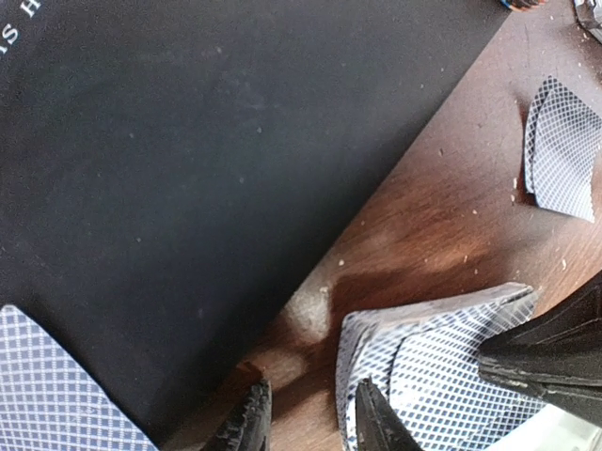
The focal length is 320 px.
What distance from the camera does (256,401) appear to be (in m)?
0.078

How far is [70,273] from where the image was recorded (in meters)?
0.061

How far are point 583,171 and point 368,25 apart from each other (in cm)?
16.8

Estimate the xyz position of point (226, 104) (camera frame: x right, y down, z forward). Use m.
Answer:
(-0.020, -0.031, 0.070)

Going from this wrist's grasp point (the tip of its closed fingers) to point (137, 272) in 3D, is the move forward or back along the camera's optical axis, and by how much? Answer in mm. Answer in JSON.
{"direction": "back", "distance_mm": 25}

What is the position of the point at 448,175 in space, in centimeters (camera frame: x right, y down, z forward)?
(5.1, -2.2, 10.7)

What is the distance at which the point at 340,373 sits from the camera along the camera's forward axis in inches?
3.89

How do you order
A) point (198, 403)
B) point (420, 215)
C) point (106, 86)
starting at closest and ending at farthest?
1. point (106, 86)
2. point (198, 403)
3. point (420, 215)

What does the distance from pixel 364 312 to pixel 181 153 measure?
0.074 m

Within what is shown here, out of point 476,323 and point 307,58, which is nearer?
point 307,58

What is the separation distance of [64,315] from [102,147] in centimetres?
4.3

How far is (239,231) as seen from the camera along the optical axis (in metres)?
0.075

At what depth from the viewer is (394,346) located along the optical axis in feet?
0.323

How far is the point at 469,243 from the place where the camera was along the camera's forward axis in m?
0.117

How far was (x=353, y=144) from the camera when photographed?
8.2 centimetres

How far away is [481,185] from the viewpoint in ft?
0.375

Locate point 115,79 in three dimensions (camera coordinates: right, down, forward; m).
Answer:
(-0.047, -0.038, 0.061)

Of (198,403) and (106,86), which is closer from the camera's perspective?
(106,86)

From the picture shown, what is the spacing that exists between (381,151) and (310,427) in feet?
0.333

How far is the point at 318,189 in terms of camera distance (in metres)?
0.080

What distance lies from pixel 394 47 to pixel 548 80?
0.089 meters

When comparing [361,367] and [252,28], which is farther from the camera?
[361,367]

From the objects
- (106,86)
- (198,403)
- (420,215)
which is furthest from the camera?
(420,215)

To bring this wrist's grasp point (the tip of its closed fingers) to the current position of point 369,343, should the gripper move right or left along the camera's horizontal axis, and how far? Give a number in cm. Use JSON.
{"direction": "right", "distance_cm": 1.7}

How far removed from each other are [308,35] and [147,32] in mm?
43

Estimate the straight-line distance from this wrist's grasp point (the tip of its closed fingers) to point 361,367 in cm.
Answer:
1.8

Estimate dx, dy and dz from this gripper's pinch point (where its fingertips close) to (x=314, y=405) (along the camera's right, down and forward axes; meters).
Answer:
(0.001, 0.010, 0.011)
